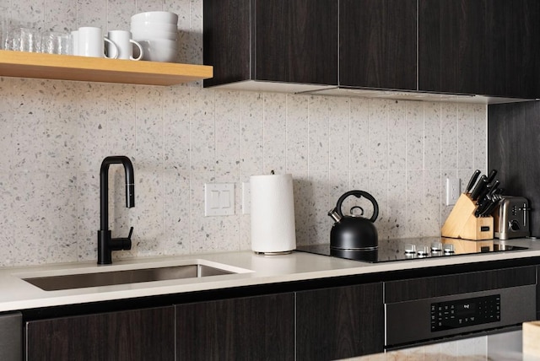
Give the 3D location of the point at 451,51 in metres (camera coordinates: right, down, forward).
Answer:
(0.80, -0.57, 3.22)

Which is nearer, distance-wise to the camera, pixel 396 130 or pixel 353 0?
pixel 353 0

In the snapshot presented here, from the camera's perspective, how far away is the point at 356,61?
2939mm

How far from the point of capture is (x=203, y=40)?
297cm

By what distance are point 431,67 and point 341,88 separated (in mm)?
463

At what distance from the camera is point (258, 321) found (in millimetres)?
2355

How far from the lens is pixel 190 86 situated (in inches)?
115

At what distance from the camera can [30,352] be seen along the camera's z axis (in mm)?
1956

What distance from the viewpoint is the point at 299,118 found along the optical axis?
319 cm

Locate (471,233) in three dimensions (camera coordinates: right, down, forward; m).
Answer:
(0.94, 0.25, 3.44)

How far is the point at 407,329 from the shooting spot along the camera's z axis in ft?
8.93

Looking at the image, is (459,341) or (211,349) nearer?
(459,341)

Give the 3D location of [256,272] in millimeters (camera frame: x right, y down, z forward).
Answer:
(-47, 307, 2463)

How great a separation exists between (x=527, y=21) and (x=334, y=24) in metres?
1.15

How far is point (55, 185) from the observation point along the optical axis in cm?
264

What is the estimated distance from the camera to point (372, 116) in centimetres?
341

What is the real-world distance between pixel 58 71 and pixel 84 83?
268mm

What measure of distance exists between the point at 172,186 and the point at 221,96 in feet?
1.41

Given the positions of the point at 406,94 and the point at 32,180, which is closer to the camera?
the point at 32,180

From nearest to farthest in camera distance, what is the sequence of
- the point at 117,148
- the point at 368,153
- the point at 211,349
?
the point at 211,349 → the point at 117,148 → the point at 368,153

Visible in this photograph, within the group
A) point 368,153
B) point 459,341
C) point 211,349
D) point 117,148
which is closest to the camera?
point 459,341

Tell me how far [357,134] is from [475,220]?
69 centimetres

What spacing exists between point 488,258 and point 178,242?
1241mm
